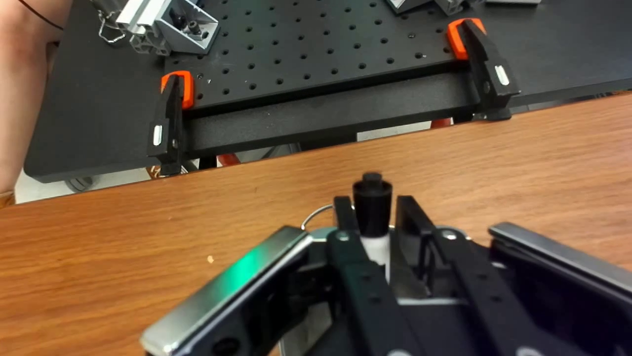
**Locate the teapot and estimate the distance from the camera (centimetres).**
I can't tell, because I don't see any teapot.

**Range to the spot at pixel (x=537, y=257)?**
11.3 cm or so.

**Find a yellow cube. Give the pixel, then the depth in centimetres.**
This photo doesn't show any yellow cube.

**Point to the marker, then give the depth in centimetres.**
(x=373, y=209), 15.8 cm

